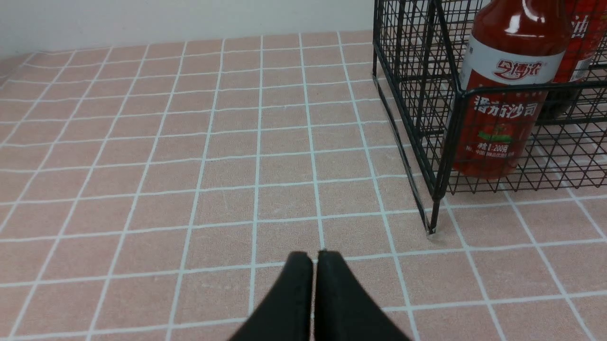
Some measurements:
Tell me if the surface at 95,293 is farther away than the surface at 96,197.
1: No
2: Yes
1
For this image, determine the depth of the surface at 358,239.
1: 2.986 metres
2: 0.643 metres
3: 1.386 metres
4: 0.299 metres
4
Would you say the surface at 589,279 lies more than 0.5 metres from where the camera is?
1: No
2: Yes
1
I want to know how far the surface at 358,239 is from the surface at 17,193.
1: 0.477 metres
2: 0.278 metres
2
